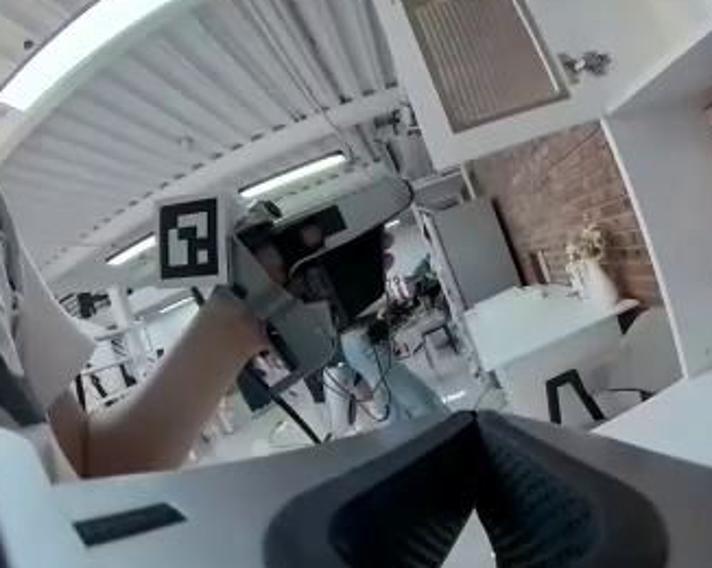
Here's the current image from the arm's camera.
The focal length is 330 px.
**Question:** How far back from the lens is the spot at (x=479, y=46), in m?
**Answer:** It's 0.432m away.

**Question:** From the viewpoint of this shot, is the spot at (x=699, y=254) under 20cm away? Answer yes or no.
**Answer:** No.

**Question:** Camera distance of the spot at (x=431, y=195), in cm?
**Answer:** 319.3cm, roughly.

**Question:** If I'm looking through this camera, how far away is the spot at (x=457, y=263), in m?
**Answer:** Maybe 2.460m.

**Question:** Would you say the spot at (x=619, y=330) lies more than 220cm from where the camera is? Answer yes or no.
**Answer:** No.

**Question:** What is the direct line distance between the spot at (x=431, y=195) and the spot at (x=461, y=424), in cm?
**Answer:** That's roughly 330.7cm.

